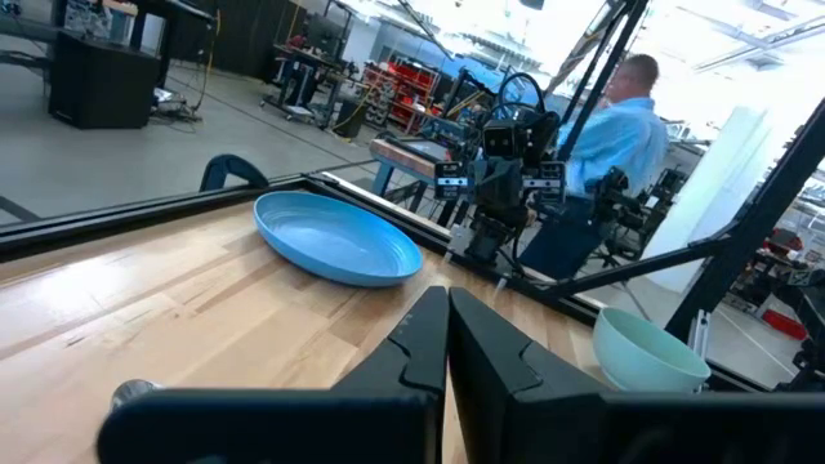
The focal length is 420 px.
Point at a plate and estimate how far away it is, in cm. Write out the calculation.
Pixel: (337, 240)
Endpoints: (254, 213), (419, 268)
Apparent size = √((419 - 254)² + (268 - 213)²) = 174 px
True size ≈ 24.3 cm
Distance from the camera = focal length · true size / apparent size = 420 · 24.3 / 174 = 58.7 cm
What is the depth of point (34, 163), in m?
2.23
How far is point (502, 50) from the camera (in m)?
4.75
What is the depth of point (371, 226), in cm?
70.8
